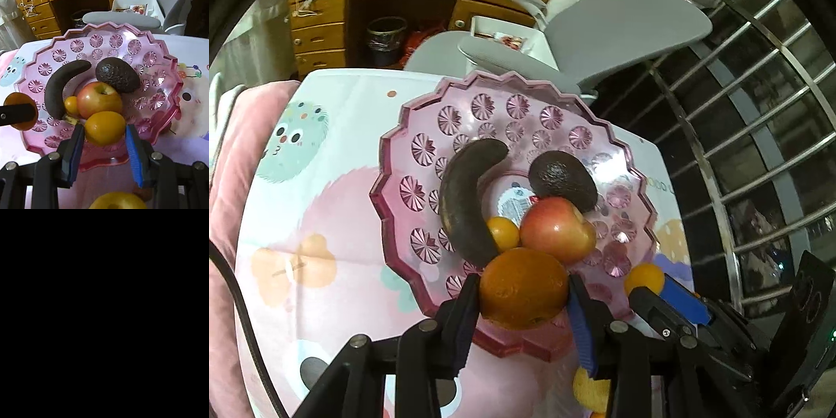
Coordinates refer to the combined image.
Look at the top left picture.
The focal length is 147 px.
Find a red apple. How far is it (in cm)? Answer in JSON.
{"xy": [99, 100], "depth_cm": 19.3}
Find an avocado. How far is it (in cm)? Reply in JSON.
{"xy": [116, 74], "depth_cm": 23.0}
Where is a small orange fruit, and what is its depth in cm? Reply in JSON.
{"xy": [71, 104], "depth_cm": 23.8}
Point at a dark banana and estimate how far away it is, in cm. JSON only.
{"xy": [56, 90], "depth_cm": 24.9}
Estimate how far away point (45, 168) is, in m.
0.064
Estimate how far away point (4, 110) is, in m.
0.109
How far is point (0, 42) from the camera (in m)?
1.286
